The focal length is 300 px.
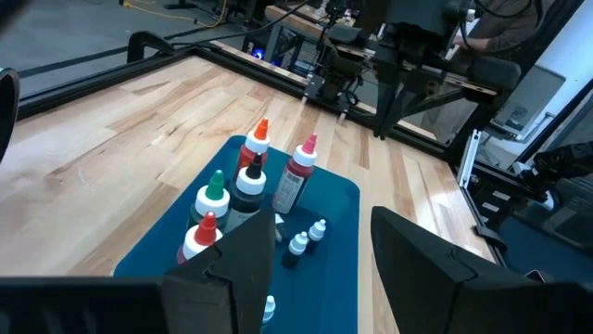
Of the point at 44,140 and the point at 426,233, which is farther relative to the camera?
the point at 44,140

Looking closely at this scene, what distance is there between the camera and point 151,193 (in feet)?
1.185

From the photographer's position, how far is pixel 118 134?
16.75 inches

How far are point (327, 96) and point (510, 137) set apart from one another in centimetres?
353.5

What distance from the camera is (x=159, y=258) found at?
10.97 inches

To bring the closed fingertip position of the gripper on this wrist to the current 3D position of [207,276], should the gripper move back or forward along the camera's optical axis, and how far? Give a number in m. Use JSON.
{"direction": "back", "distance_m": 0.049}

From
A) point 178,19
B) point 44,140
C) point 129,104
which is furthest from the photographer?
point 178,19

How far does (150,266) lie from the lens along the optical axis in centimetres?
26.4

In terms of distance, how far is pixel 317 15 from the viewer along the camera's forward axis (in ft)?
7.176

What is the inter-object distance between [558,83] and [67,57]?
178.07 inches

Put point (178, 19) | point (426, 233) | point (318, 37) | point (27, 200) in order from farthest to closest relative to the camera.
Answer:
1. point (178, 19)
2. point (318, 37)
3. point (27, 200)
4. point (426, 233)

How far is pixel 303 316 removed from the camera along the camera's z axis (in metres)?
0.303

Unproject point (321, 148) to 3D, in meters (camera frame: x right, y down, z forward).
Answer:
(0.045, -0.042, 0.606)

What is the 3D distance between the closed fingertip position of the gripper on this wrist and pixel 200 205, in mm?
167

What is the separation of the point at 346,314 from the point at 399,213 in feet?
0.981

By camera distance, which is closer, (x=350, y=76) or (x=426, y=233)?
(x=426, y=233)

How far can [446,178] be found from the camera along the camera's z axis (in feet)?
2.326

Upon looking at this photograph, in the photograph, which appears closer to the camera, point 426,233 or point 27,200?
point 426,233

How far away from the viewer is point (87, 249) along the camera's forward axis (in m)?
0.281

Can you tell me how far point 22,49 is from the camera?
2.096 metres

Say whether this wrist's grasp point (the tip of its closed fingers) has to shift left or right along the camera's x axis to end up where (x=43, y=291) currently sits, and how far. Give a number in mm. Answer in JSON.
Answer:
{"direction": "left", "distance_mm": 40}

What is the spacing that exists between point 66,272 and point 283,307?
19.9cm

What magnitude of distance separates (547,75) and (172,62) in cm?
383.0

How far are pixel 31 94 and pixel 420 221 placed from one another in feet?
2.016

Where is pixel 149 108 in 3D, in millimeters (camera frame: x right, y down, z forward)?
(-252, -104, 506)

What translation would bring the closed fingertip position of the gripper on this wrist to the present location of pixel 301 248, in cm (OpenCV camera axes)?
(-0.7, 6.7, 21.9)

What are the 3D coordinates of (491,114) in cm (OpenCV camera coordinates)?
(47.1, -13.4, 72.6)
